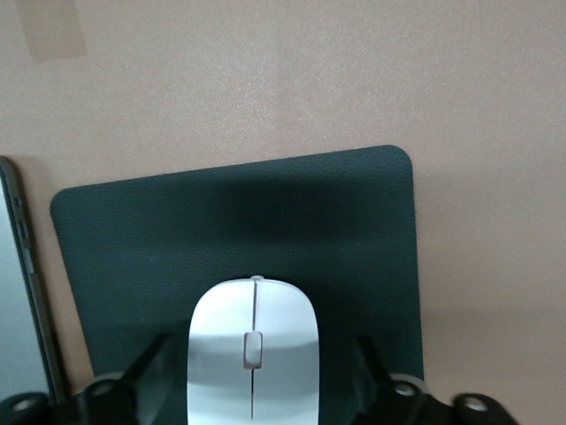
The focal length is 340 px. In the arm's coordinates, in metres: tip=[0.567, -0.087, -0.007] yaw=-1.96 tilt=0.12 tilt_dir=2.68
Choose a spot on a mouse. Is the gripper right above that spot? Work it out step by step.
Mouse: pixel (252, 359)
Going straight down, the gripper lands at: (264, 346)
Gap right in the image ≈ -0.004 m
Gap up in the image ≈ 0.006 m, ignoring height (the point only appears below the landing spot because of the viewpoint)
Image right, in the arm's axes = (cos(yaw), sin(yaw)) = (cos(-1.96), sin(-1.96)) = (-0.379, -0.925)
Image up, in the arm's axes = (-sin(yaw), cos(yaw)) = (0.925, -0.379)
Move = gap right * image right + gap up * image up = -0.004 * (-0.379, -0.925) + 0.006 * (0.925, -0.379) = (0.007, 0.001) m
Goal = tip + move = (0.567, -0.087) + (0.007, 0.001) = (0.574, -0.086) m
Distance to move = sqrt(0.007^2 + 0.001^2) = 0.007 m
Lined up (within 0.02 m)? 0.007 < 0.02, so yes
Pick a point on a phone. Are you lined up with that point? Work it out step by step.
Phone: pixel (30, 359)
Going straight down, the gripper lands at: (264, 346)
Gap right in the image ≈ -0.107 m
Gap up in the image ≈ 0.000 m
Image right, in the arm's axes = (cos(yaw), sin(yaw)) = (cos(-1.96), sin(-1.96)) = (-0.379, -0.925)
Image up, in the arm's axes = (-sin(yaw), cos(yaw)) = (0.925, -0.379)
Move = gap right * image right + gap up * image up = -0.107 * (-0.379, -0.925) + 0.000 * (0.925, -0.379) = (0.041, 0.099) m
Goal = tip + move = (0.567, -0.087) + (0.041, 0.099) = (0.608, 0.012) m
Distance to move = sqrt(0.041^2 + 0.099^2) = 0.107 m
Lined up (within 0.02 m)? 0.107 >= 0.02, so no
